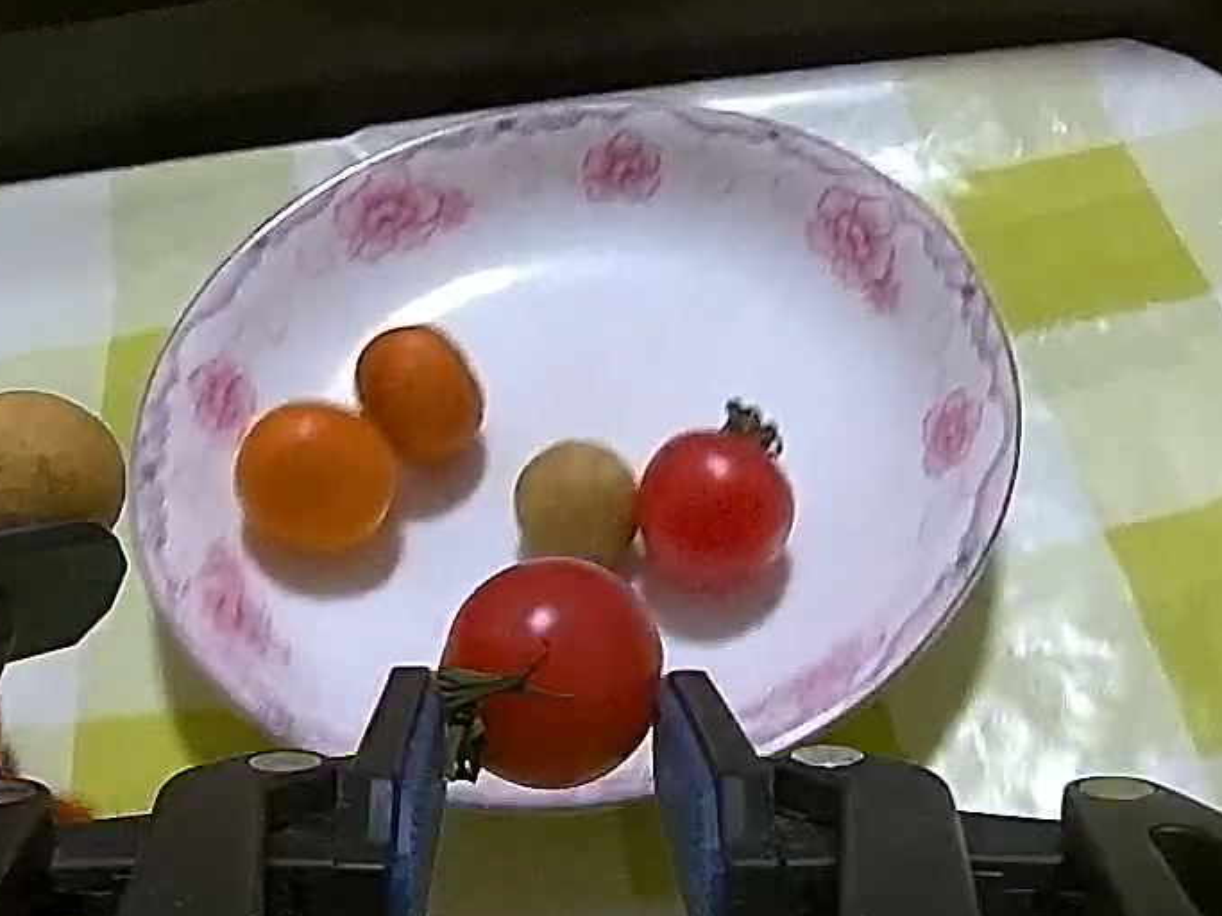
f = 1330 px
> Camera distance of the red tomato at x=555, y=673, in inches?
5.3 inches
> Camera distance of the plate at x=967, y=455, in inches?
9.7 inches
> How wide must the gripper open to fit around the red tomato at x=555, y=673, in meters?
0.020 meters
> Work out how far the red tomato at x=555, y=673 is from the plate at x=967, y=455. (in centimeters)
13.7 centimeters
